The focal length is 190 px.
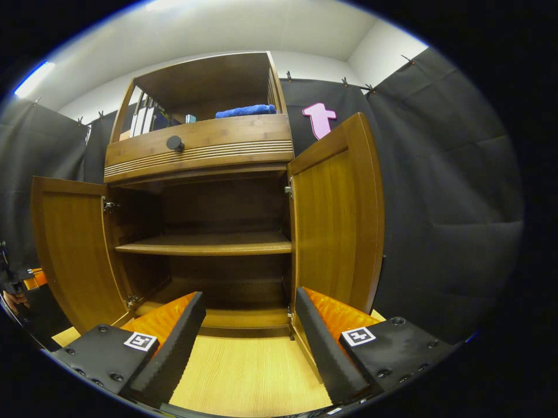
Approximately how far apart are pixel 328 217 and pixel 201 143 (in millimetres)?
357

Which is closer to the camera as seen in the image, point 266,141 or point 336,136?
point 336,136

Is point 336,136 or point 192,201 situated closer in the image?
point 336,136

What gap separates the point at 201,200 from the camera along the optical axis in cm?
78.2

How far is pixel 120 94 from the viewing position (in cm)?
77.4

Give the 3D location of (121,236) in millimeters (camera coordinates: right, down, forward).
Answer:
(-512, 103, 442)

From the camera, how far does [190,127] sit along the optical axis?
1.333 feet

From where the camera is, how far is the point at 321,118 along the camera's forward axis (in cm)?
89.5

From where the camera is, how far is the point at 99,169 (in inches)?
28.80

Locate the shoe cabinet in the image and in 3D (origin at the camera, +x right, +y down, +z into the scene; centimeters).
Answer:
[203,150], at (-17.8, -16.5, 40.6)

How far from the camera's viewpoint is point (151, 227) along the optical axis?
0.64 m

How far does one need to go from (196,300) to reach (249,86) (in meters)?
0.97

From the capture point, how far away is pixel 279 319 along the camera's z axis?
0.53 metres

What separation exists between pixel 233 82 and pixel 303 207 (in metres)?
0.77

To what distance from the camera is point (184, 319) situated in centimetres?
8.8

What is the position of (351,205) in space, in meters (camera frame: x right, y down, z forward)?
(0.085, -0.005, 0.206)

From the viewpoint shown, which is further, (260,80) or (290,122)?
(290,122)

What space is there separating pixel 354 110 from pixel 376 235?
113.1 cm
